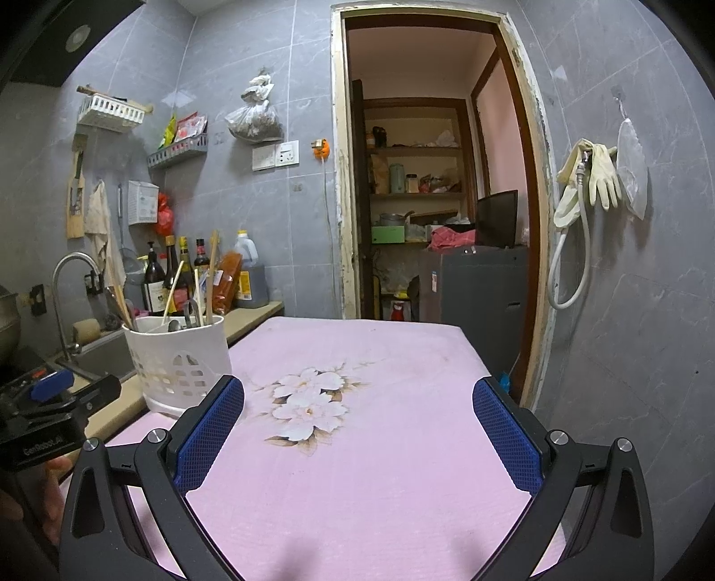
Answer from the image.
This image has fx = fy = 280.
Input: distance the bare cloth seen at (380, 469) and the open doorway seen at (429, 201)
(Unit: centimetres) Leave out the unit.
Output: 209.6
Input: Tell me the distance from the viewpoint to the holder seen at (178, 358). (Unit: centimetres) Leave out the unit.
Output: 26.4
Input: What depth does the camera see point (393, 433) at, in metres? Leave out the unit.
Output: 0.275
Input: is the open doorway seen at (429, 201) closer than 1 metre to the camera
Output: no
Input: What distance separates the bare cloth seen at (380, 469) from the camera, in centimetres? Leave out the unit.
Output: 22.3
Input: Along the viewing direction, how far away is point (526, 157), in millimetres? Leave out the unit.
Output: 799
